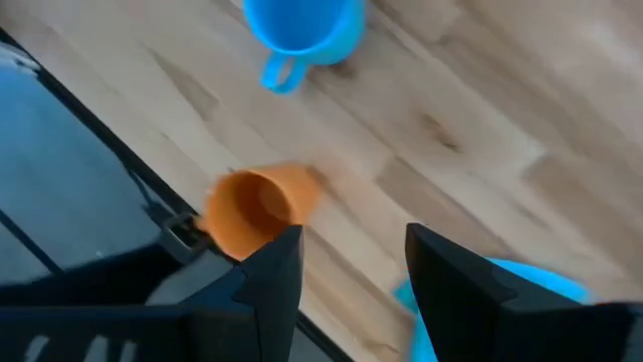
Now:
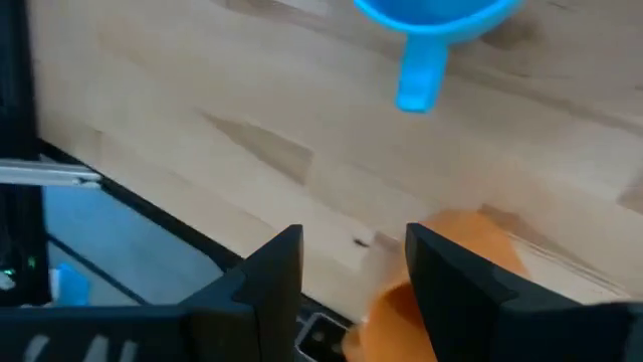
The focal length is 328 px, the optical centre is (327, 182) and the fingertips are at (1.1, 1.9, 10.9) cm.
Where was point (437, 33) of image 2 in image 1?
[289, 55]
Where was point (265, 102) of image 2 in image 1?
[198, 58]
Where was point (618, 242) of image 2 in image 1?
[368, 203]
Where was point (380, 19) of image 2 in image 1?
[260, 38]
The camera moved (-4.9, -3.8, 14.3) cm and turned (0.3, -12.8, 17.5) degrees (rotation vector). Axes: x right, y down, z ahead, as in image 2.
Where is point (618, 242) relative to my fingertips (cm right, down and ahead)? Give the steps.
In image 1: (368, 203)
Lens distortion: small
Corrected for the turn = (368, 203) rotated by (-0.3, 12.8, -17.5) degrees = (450, 180)
Parallax in x = 450 - 618 = -168 px
Pixels from centre = 450 - 327 = 123 px
Depth = (focal length * move right - pixels from centre * move ahead) / parallax = (328 * (-4.9) - 123 * 14.3) / (-168) = (-1607.2 - 1758.9) / (-168) = -3366.1 / (-168) = 20.0 cm
Right of the camera ≈ 18.0 cm
Down from the camera ≈ 3.8 cm
Offset = (right, down, depth) - fingertips = (18.0, 3.8, 20.0) - (1.1, 1.9, 10.9) = (16.9, 1.9, 9.1) cm
Would the fingertips close on that exact spot? no
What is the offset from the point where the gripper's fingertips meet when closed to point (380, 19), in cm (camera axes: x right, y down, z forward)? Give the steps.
In image 1: (260, 38)
Lens distortion: small
Corrected for the turn = (260, 38) rotated by (-0.3, 12.8, -17.5) degrees = (295, 60)
Parallax in x = 295 - 380 = -85 px
Pixels from centre = 295 - 327 = -32 px
Depth = (focal length * move right - pixels from centre * move ahead) / parallax = (328 * (-4.9) - (-32) * 14.3) / (-85) = (-1607.2 - (-457.6)) / (-85) = -1149.6 / (-85) = 13.5 cm
Right of the camera = (x - centre x) * depth / focal length = (380 - 327) * 13.5 / 328 = 2.2 cm
Down from the camera = (y - centre y) * depth / focal length = (19 - 182) * 13.5 / 328 = -6.7 cm
Offset = (right, down, depth) - fingertips = (2.2, -6.7, 13.5) - (1.1, 1.9, 10.9) = (1.1, -8.6, 2.6) cm
Would the fingertips close on that exact spot? no
